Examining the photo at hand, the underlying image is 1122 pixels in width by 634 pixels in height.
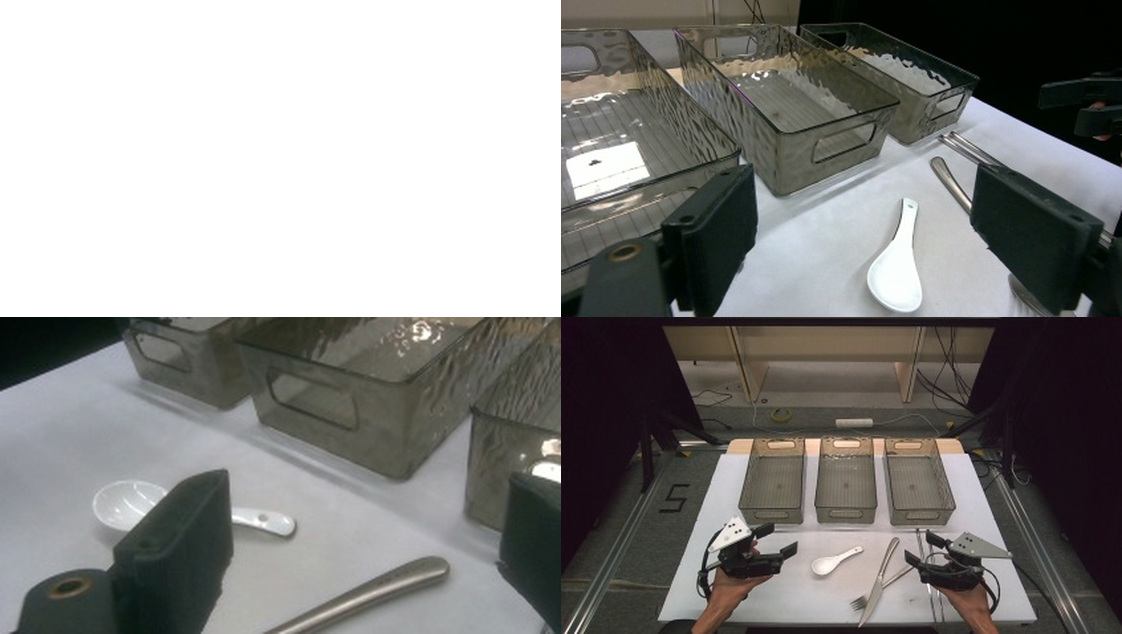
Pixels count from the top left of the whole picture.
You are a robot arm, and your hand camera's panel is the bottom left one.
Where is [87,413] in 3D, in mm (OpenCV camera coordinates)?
(-190, -62, 436)

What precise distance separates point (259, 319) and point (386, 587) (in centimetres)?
27.0

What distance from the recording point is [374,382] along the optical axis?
236 millimetres

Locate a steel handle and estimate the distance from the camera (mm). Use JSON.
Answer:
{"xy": [355, 608], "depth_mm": 212}

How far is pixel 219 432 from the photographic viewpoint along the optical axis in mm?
367

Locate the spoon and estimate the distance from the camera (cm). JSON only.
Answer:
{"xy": [129, 499], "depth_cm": 30.2}

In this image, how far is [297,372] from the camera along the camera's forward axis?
282 mm

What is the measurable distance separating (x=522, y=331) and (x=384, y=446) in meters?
0.191

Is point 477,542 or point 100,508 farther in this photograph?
point 100,508

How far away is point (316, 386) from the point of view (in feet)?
0.925

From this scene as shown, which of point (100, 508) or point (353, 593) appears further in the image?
point (100, 508)

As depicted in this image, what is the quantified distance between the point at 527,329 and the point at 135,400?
0.382m

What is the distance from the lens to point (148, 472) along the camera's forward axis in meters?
0.341

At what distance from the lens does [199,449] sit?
1.156 feet

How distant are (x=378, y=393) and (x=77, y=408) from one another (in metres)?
0.338

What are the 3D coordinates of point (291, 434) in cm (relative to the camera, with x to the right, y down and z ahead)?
(1.0, -3.3, 33.8)

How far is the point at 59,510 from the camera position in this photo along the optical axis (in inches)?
12.79

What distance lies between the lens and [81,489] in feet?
1.114

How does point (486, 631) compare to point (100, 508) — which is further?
point (100, 508)
